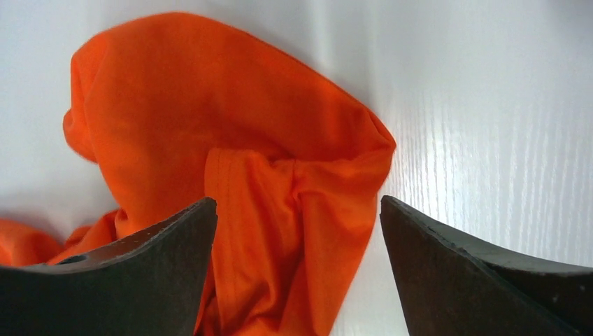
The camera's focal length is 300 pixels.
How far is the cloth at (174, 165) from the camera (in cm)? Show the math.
Actual span ≈ 22.7 cm
Endpoints: (63, 126), (370, 235)
Span in pixels = √((370 - 63)² + (235 - 126)²) = 326 px
Distance = focal length × actual span / span in pixels = 300 × 22.7 / 326 = 20.9 cm
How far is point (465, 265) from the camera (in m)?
0.074
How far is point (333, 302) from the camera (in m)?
0.197
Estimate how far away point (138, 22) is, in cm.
18.4
